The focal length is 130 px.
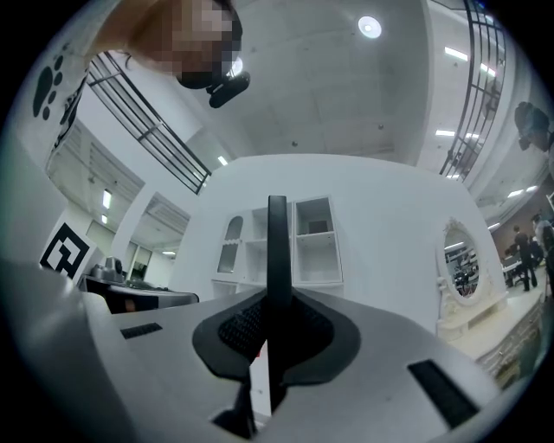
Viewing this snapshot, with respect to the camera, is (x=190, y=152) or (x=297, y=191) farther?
(x=190, y=152)

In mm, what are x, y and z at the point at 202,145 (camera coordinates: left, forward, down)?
(2165, 3072, -2167)

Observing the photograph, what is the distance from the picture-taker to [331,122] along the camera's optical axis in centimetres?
287.6

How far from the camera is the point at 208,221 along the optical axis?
6.033 feet

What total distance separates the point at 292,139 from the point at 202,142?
2547mm

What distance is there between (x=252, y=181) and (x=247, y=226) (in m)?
1.070

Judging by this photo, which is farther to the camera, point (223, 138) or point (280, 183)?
point (223, 138)

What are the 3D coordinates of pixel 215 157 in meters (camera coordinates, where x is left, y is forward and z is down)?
(1.944, 3.522, -1.972)

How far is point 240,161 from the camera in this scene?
2532 millimetres

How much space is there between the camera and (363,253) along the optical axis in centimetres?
90.0

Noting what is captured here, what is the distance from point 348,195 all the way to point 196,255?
76.58 inches

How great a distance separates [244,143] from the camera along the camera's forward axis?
11.201ft

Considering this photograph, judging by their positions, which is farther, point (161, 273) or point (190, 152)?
point (161, 273)

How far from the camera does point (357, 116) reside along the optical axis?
2.604 meters

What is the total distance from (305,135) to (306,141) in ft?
0.611

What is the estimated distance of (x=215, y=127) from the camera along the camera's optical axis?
293.4 cm

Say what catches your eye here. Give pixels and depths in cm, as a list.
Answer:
- shelf (303,243): 98.0 cm

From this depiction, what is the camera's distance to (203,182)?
8.692ft
